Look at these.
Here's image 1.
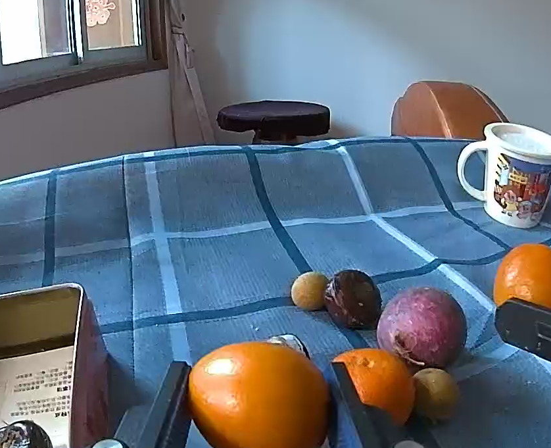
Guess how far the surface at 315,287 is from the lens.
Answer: 0.9 ft.
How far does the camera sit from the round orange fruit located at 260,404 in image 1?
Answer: 0.3 ft.
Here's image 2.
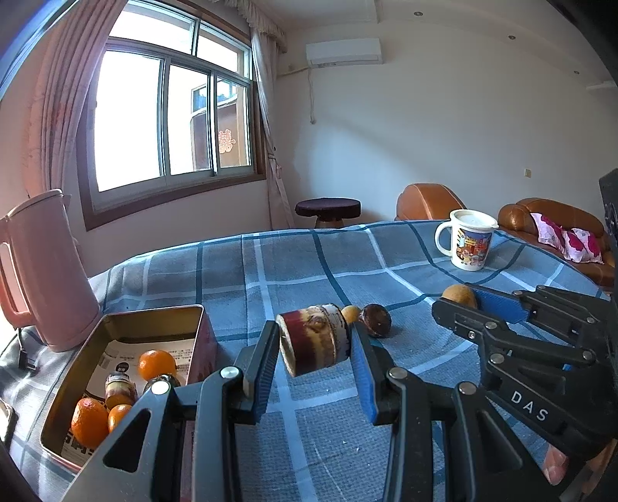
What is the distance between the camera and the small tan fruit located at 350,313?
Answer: 0.9 ft.
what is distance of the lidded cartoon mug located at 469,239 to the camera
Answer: 1.2 ft.
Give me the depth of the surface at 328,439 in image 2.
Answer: 0.5 ft.
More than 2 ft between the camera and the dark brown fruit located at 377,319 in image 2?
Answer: No.
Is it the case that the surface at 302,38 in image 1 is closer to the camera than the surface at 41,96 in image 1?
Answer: No.
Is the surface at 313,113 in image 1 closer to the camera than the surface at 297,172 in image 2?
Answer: Yes.
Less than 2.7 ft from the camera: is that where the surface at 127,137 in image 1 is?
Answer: No.
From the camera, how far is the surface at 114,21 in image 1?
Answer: 6.6 ft.
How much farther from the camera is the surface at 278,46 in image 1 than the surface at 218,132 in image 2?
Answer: 2.7 ft.
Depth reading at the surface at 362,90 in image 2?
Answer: 6.5 ft.
